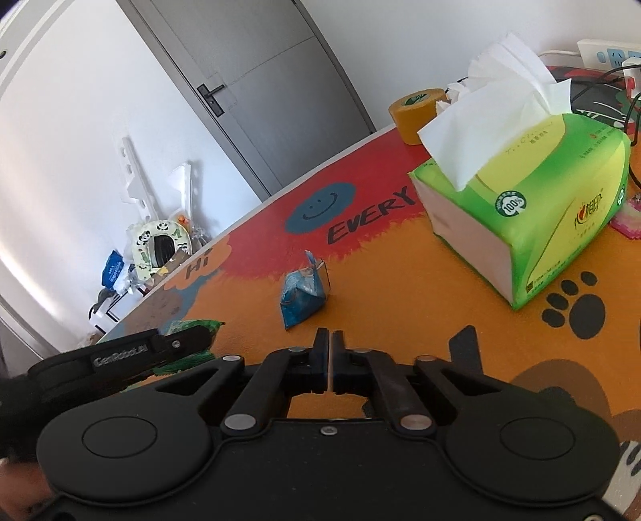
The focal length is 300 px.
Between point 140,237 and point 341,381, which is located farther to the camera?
point 140,237

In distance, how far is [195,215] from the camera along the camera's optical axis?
1.756 m

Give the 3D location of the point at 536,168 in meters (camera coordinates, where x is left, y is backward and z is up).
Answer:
(-0.102, -0.116, 0.048)

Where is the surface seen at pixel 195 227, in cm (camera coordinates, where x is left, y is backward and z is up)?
(77.3, -161.8, 22.0)

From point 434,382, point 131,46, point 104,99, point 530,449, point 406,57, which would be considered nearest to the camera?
point 530,449

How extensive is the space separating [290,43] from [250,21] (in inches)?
10.93

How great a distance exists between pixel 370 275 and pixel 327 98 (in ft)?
5.606

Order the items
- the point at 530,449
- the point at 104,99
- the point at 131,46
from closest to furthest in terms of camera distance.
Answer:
the point at 530,449 → the point at 131,46 → the point at 104,99

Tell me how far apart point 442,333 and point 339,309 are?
8.1 cm

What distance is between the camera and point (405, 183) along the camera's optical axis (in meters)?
0.291

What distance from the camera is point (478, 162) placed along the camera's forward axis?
5.37 inches

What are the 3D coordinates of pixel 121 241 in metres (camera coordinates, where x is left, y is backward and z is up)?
(1.411, -1.689, 0.165)

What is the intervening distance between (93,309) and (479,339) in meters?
2.389

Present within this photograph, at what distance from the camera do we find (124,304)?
1774mm

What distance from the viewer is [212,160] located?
5.308 ft

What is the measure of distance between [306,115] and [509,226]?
5.792 feet

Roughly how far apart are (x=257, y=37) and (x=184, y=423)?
6.103ft

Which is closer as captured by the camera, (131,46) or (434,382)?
(434,382)

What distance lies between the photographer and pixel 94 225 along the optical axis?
5.153 ft

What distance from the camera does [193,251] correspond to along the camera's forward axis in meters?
1.595

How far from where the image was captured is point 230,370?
80mm

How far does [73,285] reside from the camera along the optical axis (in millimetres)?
1728

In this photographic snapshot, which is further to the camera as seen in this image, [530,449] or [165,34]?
[165,34]
